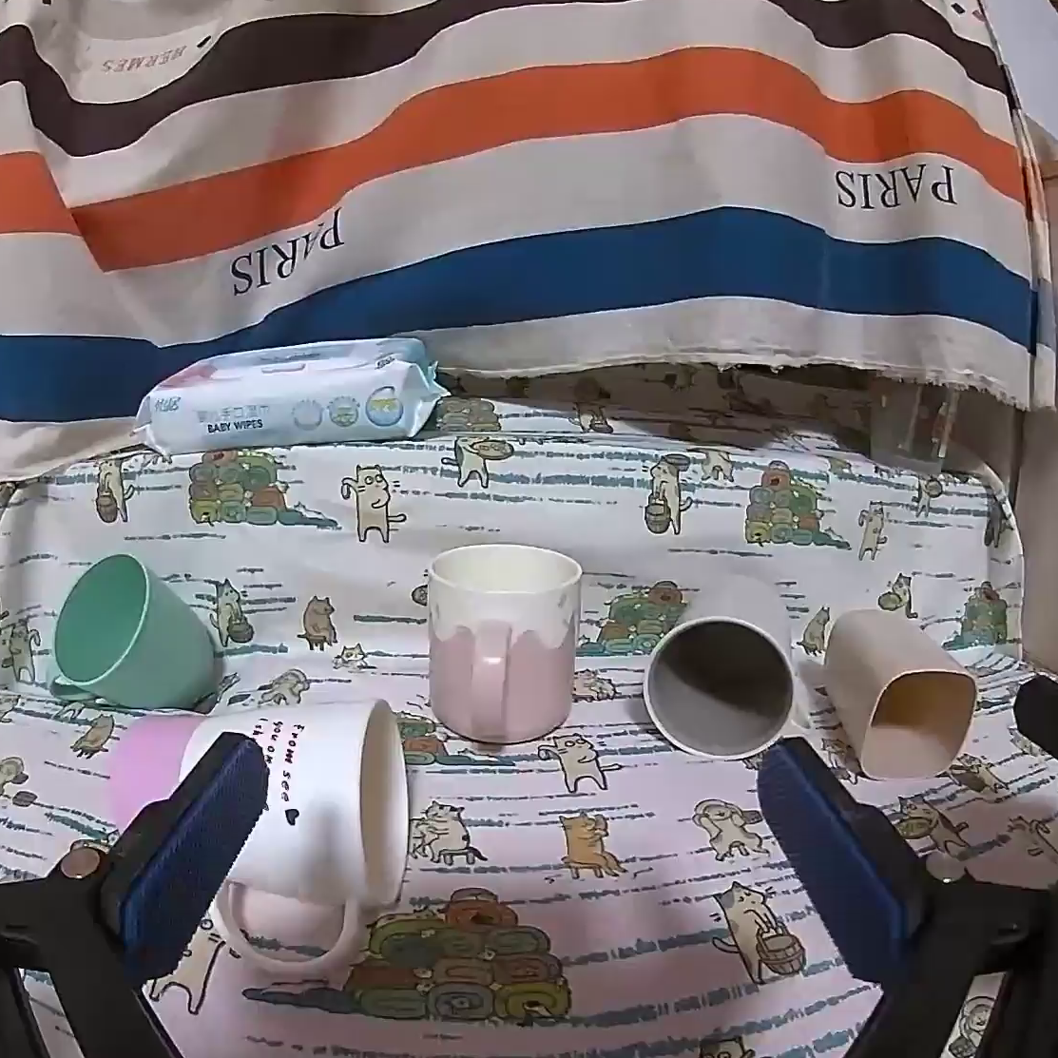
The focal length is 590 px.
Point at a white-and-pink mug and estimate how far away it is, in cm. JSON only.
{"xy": [503, 605], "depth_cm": 28.2}
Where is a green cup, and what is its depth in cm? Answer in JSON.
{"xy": [102, 631], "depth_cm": 32.6}
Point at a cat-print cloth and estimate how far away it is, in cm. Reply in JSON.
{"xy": [604, 971], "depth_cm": 17.0}
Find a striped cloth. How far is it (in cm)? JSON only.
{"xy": [529, 155], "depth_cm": 34.8}
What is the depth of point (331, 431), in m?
0.362
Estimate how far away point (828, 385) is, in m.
0.550
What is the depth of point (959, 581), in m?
0.452
